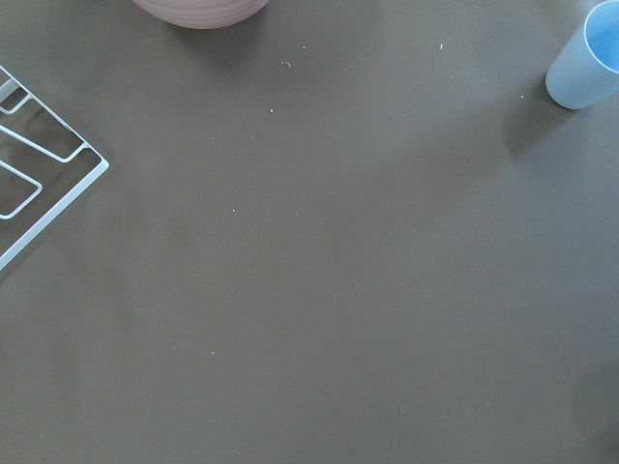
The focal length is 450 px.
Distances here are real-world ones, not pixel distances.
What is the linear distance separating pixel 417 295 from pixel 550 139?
0.216 metres

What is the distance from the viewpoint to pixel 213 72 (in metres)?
0.461

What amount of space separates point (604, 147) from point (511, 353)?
0.237 m

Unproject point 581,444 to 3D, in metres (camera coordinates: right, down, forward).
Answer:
(0.243, 0.188, 0.400)

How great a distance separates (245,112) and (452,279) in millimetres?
261

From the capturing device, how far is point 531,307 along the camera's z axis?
42.4cm

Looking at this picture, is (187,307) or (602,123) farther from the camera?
(602,123)

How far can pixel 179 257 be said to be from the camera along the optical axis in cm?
42.1

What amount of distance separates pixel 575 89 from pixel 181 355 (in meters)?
0.447

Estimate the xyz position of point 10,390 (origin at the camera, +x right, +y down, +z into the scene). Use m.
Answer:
(-0.262, 0.136, 0.390)

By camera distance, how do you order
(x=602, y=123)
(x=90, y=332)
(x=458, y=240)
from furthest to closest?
(x=602, y=123) > (x=458, y=240) > (x=90, y=332)

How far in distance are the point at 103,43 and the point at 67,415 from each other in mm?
362

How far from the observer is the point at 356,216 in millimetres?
436

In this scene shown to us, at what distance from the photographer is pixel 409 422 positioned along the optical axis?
39.8 centimetres

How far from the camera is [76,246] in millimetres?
418

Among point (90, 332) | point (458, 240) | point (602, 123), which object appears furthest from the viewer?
point (602, 123)

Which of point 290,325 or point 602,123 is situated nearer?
point 290,325

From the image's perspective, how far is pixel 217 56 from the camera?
0.465 metres

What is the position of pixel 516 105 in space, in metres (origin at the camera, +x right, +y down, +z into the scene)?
(0.215, -0.134, 0.468)

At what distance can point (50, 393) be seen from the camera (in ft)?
1.283

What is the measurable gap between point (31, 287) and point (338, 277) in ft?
0.921

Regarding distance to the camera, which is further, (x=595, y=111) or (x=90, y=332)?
(x=595, y=111)

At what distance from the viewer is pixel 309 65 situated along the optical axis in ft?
1.533
